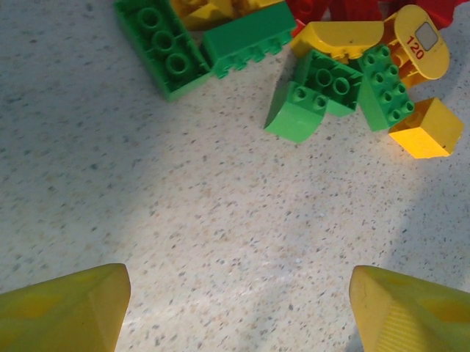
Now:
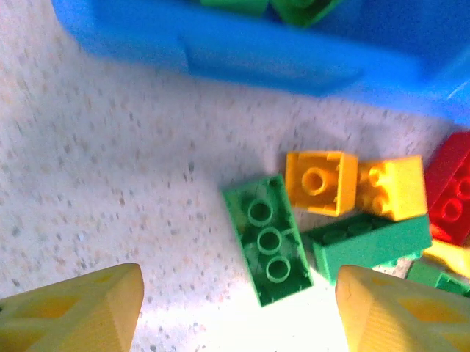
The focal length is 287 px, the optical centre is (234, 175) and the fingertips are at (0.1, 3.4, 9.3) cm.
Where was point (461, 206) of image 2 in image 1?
[311, 2]
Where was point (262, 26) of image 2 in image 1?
out of view
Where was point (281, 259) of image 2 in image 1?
[178, 55]
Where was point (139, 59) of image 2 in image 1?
out of view
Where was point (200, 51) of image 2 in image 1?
out of view
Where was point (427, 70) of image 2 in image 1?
out of view
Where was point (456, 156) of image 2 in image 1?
out of view
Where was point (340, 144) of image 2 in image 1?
out of view
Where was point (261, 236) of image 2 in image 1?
[156, 38]
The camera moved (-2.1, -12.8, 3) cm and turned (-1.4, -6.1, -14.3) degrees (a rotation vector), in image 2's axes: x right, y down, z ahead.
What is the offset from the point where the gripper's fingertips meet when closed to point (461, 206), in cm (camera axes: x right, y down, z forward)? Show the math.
In image 1: (311, 2)
Lens distortion: small
Corrected for the turn = (311, 2) rotated by (1.4, 6.1, 14.3) degrees = (390, 14)
Parallax in y = 14 - 206 = -192 px
Pixels from centre = 14 - 175 = -161 px
Depth = (focal length · move down - pixels from centre · move ahead) / parallax = (287 · (-12.8) - (-161) · 3) / (-192) = (-3673.6 - (-483)) / (-192) = -3190.6 / (-192) = 16.6 cm
Right of the camera ≈ 13.3 cm
Down from the camera ≈ 1.8 cm
From the fingertips = (right, down, depth) - fingertips = (13.3, 1.8, 16.6) - (0.1, 3.4, 9.3) = (13.2, -1.6, 7.3) cm
Would the fingertips close on that exact spot? no
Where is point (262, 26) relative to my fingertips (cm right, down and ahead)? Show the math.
In image 1: out of view, so can't triangulate
Depth ≈ 10.5 cm
Right of the camera = (x - centre x) · depth / focal length = (262 - 234) · 10.5 / 287 = 1.0 cm
Down from the camera = (y - centre y) · depth / focal length = (26 - 175) · 10.5 / 287 = -5.5 cm
From the fingertips = (right, down, depth) - fingertips = (1.0, -5.5, 10.5) - (0.1, 3.4, 9.3) = (0.9, -8.9, 1.2) cm
Would the fingertips close on that exact spot? no
